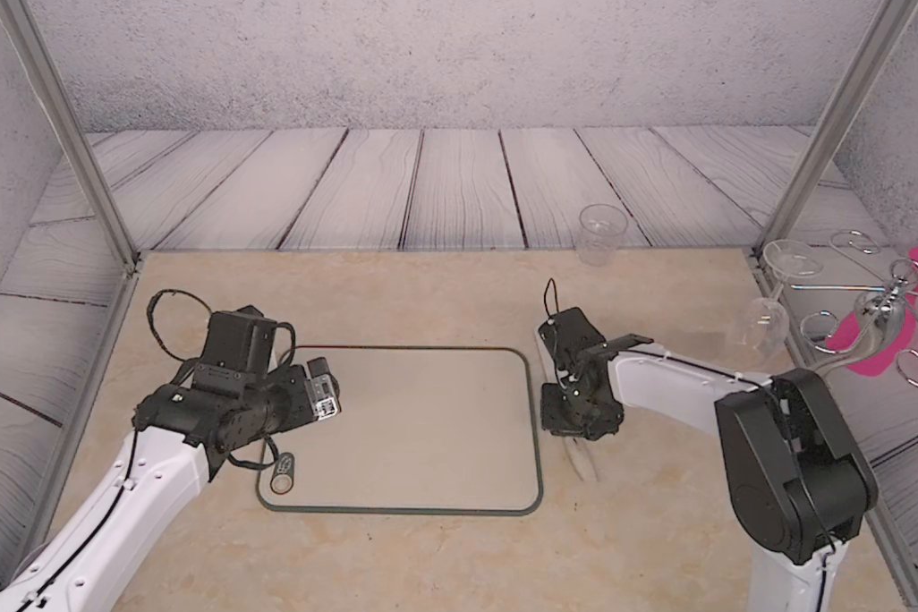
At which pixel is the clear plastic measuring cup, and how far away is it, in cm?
(602, 225), 122.1 cm
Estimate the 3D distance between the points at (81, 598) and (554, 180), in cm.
94.0
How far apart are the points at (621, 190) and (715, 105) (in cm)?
19.8
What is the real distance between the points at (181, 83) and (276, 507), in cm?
64.2
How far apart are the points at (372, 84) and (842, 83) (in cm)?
70.4
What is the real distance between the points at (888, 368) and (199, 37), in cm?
106.1
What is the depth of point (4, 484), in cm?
90.6
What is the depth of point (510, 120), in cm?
106.7
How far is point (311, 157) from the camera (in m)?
1.122
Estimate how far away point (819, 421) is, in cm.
54.4
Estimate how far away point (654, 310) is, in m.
1.159
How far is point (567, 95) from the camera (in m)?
1.039
